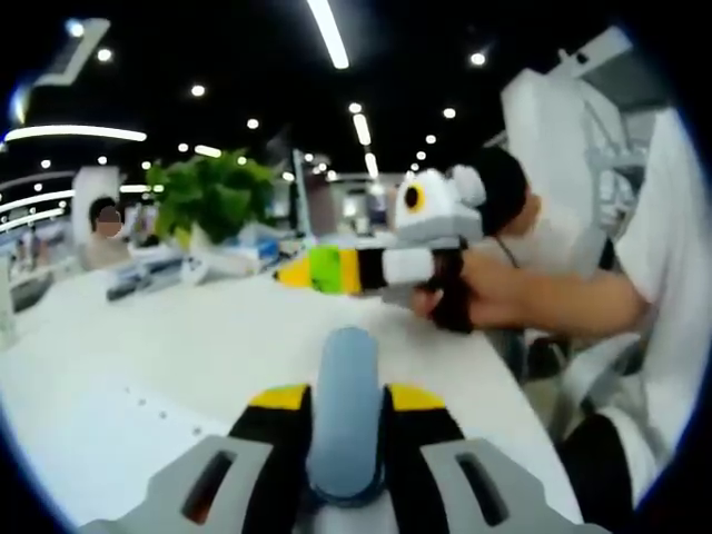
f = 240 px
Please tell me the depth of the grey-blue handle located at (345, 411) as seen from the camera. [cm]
The z-distance from the camera to the grey-blue handle located at (345, 411) is 7.3 centimeters.
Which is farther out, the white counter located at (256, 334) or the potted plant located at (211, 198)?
Of the white counter located at (256, 334) and the potted plant located at (211, 198), the more remote from the camera is the potted plant.
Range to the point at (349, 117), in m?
Along the camera's viewing axis, the point at (349, 117) is 3.540 meters out.
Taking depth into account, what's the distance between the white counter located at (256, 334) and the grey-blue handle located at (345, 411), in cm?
Measured point to point, the white counter located at (256, 334) and the grey-blue handle located at (345, 411) are 15.8 centimeters apart.
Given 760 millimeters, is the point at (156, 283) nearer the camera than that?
yes
